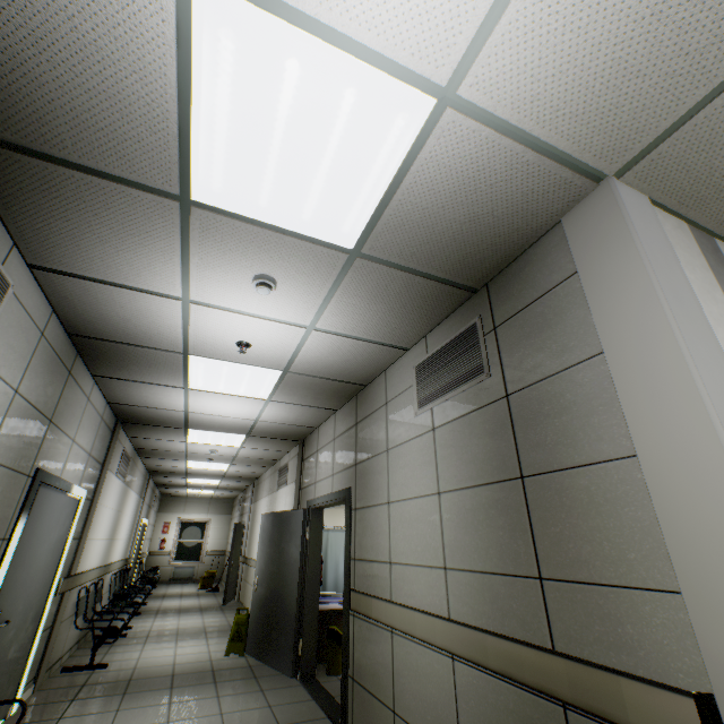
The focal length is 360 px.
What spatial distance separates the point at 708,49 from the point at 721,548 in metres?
1.80

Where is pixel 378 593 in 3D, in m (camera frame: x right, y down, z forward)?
(0.15, 2.07, 3.24)

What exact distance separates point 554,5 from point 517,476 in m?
2.06

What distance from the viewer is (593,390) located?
1736mm

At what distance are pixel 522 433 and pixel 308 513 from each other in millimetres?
4324

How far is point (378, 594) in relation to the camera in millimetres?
3236

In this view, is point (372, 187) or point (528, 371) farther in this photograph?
point (528, 371)

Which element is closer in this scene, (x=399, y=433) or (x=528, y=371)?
(x=528, y=371)

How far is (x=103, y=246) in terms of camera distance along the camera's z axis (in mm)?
2291

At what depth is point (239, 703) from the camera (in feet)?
13.2

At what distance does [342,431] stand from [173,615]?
745cm

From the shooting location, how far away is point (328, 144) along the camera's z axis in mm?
1690

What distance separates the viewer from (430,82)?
147 cm

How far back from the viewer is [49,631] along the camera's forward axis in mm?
4438

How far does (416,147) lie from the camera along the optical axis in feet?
5.63

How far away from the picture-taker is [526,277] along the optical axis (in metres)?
2.27

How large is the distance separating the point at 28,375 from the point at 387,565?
10.8ft

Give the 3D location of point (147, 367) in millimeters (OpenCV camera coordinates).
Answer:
(-2313, 55, 3906)

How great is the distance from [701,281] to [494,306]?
1.04m

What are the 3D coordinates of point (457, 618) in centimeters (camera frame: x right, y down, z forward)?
(60, 162, 229)

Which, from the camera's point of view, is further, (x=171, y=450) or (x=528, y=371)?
(x=171, y=450)

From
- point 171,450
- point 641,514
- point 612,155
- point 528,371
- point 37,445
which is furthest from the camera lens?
point 171,450

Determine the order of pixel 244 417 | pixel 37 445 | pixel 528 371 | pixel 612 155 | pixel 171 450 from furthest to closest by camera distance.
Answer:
pixel 171 450 > pixel 244 417 > pixel 37 445 > pixel 528 371 > pixel 612 155
